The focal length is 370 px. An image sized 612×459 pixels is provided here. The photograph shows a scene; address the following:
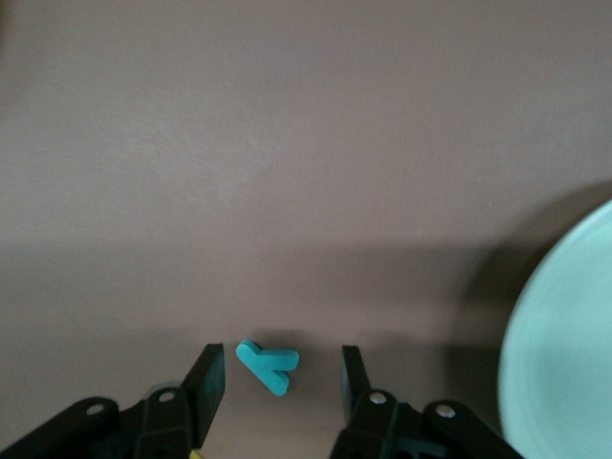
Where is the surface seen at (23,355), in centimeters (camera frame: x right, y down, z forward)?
(-16.6, 7.2, 21.3)

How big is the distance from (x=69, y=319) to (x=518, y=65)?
0.276m

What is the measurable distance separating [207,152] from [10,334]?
15.8 cm

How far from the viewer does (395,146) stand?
189 millimetres

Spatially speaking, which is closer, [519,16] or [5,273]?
[519,16]

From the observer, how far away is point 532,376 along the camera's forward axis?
0.580 feet

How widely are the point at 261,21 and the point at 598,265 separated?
205mm

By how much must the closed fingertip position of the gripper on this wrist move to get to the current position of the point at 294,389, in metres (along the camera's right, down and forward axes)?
(0.003, 0.027, 0.038)

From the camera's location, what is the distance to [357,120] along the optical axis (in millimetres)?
190

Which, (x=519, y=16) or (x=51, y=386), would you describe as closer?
(x=519, y=16)

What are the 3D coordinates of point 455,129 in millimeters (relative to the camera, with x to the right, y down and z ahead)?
(74, -51, 186)

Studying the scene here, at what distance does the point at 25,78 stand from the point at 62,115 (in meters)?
0.029

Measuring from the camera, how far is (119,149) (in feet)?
0.658

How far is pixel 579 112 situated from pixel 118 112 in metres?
0.238

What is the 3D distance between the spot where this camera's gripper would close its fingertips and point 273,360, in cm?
3.2

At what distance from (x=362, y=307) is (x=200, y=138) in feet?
0.409

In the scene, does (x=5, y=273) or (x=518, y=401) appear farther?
(x=5, y=273)

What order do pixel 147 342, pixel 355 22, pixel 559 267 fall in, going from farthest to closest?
pixel 147 342
pixel 355 22
pixel 559 267

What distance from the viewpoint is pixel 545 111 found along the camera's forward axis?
18.2 cm

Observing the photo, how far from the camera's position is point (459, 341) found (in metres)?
0.192

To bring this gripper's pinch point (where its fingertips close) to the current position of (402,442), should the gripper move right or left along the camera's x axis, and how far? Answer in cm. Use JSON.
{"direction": "right", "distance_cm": 3.7}

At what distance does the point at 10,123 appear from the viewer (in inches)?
8.05

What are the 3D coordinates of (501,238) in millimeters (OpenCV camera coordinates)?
(98, 4, 187)

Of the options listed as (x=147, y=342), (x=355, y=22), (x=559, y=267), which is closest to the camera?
(x=559, y=267)

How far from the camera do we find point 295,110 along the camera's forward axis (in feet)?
0.629

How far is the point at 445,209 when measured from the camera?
0.619 feet

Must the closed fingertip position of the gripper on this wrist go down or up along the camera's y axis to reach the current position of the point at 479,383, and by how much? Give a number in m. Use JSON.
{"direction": "down", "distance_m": 0.021}
